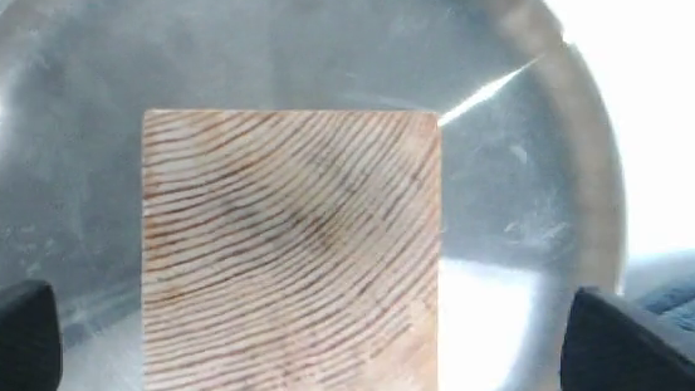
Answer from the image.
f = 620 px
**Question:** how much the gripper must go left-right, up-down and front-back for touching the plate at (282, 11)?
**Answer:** 0.3 inches to the left, 2.1 inches up and 5.6 inches forward to reach the plate at (282, 11).

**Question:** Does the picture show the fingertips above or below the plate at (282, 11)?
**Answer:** The fingertips appear below the plate at (282, 11) in the picture.

